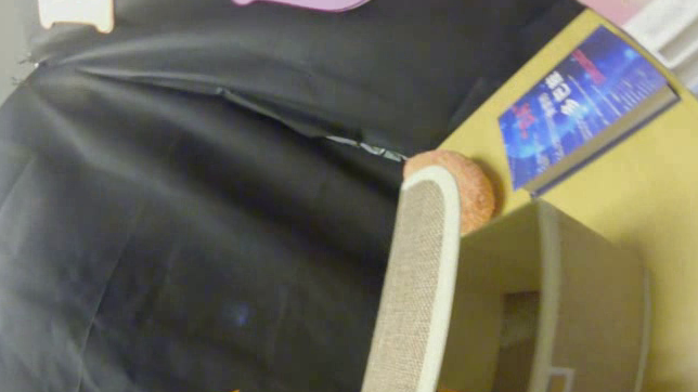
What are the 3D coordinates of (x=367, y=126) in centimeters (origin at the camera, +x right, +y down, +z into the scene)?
(4.9, -21.0, 90.8)

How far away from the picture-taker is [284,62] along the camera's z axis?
0.767 meters

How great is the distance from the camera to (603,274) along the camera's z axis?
0.643 feet

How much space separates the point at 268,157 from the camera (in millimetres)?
860

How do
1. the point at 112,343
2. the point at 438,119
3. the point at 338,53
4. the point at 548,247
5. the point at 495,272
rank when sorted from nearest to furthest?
the point at 548,247 < the point at 495,272 < the point at 112,343 < the point at 338,53 < the point at 438,119

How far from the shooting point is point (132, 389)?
51.6 cm

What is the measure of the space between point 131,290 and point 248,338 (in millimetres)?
282

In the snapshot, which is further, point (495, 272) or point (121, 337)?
point (121, 337)

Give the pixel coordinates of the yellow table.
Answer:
(684, 187)

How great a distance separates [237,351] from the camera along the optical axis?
2.083ft

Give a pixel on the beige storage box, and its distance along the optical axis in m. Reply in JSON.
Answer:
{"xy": [574, 317], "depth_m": 0.167}

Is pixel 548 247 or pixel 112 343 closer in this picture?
pixel 548 247

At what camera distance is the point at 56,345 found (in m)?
0.505

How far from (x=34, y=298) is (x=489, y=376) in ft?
2.981

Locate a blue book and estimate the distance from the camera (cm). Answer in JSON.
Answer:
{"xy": [586, 105], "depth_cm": 35.0}

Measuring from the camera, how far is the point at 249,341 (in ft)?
2.140

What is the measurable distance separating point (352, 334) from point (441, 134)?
0.599m

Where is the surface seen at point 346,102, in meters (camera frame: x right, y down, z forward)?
(-0.005, -0.266, 0.849)

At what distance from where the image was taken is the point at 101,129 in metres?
0.775

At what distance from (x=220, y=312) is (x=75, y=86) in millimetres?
899
